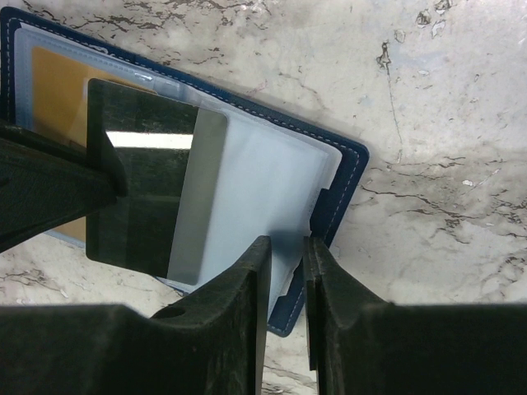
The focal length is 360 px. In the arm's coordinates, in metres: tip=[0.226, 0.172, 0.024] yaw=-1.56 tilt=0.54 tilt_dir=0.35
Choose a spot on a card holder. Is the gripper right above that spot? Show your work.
Card holder: at (17, 20)
Going straight down, the gripper lands at: (292, 235)
Offset right in the image ≈ -0.112 m
Offset up in the image ≈ 0.088 m
Image right, in the arm's axes = (cos(yaw), sin(yaw)) = (cos(-1.56), sin(-1.56)) = (0.011, -1.000)
Image up, in the arm's axes = (-sin(yaw), cos(yaw)) = (1.000, 0.011)
Move = offset right * image right + offset up * image up = -0.112 * (0.011, -1.000) + 0.088 * (1.000, 0.011) = (0.087, 0.113) m
Target = tip + move = (0.226, 0.172) + (0.087, 0.113) = (0.313, 0.285) m
Length of the move = sqrt(0.087^2 + 0.113^2) = 0.143 m
Lined up (within 0.02 m)? 0.143 >= 0.02, so no
